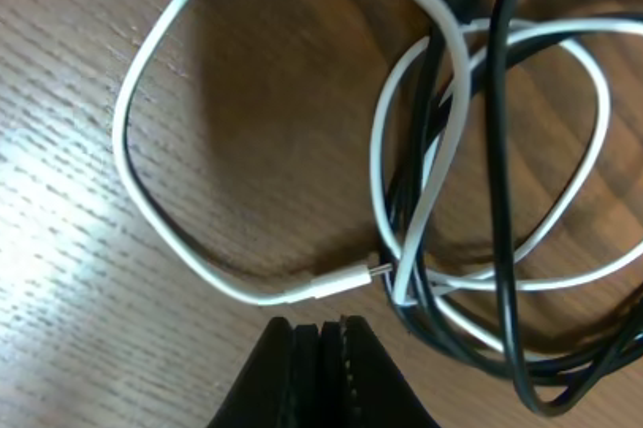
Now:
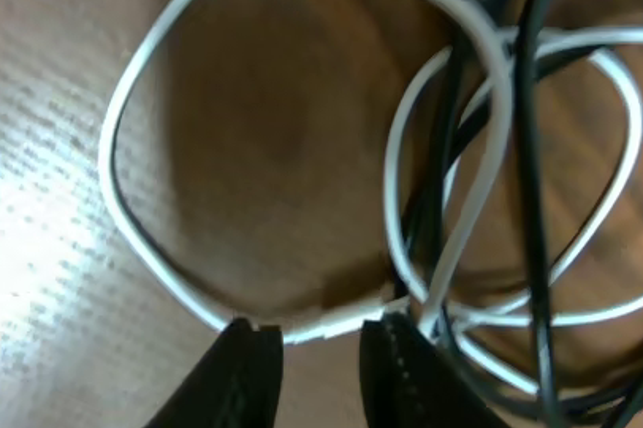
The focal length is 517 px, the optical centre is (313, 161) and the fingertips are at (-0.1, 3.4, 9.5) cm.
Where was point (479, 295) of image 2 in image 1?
[457, 264]
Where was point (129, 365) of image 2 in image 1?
[139, 321]
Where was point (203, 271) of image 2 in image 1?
[206, 238]
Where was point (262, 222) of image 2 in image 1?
[259, 193]
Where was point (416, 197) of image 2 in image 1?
[399, 173]
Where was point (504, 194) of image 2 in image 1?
[482, 173]
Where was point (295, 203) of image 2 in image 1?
[289, 176]
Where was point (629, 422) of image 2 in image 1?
[594, 385]
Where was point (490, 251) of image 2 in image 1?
[471, 222]
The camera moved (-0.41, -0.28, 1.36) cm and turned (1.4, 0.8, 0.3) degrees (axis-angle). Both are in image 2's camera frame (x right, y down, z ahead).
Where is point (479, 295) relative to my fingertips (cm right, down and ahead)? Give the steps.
In image 1: (457, 264)
Lens distortion: small
With the camera's turn undone = (457, 264) rotated by (-1.4, -0.8, -0.3) degrees = (451, 276)
Disparity in x = 451 - 479 = -28 px
Pixels from centre = 451 - 313 = 138 px
Depth = (focal length × move right - pixels from centre × move ahead) / disparity = (517 × (-0.41) - 138 × 1.36) / (-28) = (-211.97 - 187.68) / (-28) = -399.65 / (-28) = 14.3 cm
Right of the camera = (x - centre x) × depth / focal length = (479 - 313) × 14.3 / 517 = 4.6 cm
Down from the camera = (y - centre y) × depth / focal length = (295 - 161) × 14.3 / 517 = 3.7 cm
From the fingertips = (right, down, depth) - fingertips = (4.6, 3.7, 14.3) - (-0.1, 3.4, 9.5) = (4.7, 0.3, 4.8) cm
Between the fingers? no
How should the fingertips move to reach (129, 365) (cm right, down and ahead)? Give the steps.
In image 1: (139, 321)
Lens distortion: small
With the camera's turn undone = (139, 321) rotated by (-1.4, -0.8, -0.3) degrees = (130, 337)
Disparity in y = 337 - 365 = -28 px
Pixels from centre = 337 - 161 = 176 px
Depth = (focal length × move down - pixels from centre × move ahead) / disparity = (517 × (-0.28) - 176 × 1.36) / (-28) = (-144.76 - 239.36) / (-28) = -384.12 / (-28) = 13.7 cm
Right of the camera = (x - centre x) × depth / focal length = (129 - 313) × 13.7 / 517 = -4.9 cm
Down from the camera = (y - centre y) × depth / focal length = (365 - 161) × 13.7 / 517 = 5.4 cm
From the fingertips = (right, down, depth) - fingertips = (-4.9, 5.4, 13.7) - (-0.1, 3.4, 9.5) = (-4.8, 2.0, 4.2) cm
Between the fingers? no
